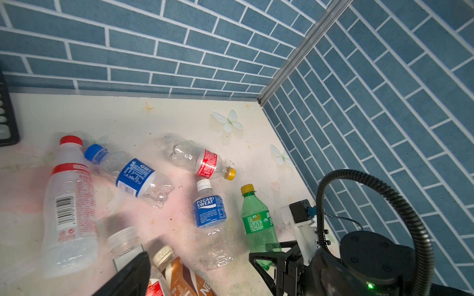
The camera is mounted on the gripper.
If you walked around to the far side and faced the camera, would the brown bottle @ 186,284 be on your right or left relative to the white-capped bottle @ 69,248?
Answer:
Left
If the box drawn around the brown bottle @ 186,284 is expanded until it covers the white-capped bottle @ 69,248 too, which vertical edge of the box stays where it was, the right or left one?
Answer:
Right
